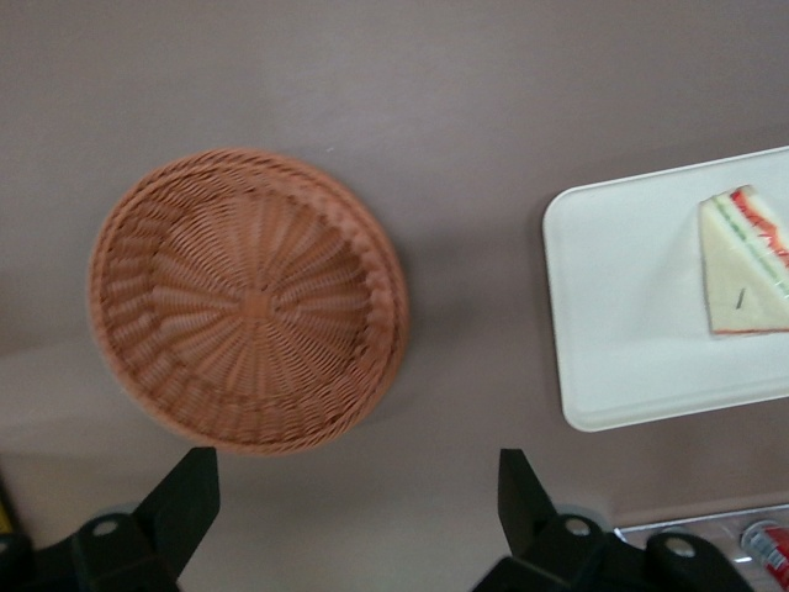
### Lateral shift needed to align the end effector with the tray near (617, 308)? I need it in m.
0.242 meters to the right

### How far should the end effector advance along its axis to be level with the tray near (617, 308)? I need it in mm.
333 millimeters

